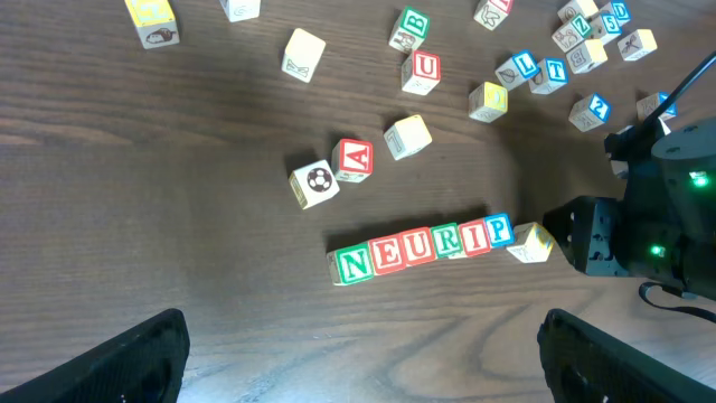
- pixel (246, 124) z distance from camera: 32 cm.
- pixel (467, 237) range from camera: 34 cm.
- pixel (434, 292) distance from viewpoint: 35 cm.
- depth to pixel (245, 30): 34 cm.
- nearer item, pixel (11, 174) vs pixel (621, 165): Pixel (11, 174).
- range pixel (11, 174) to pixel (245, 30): 22 cm.
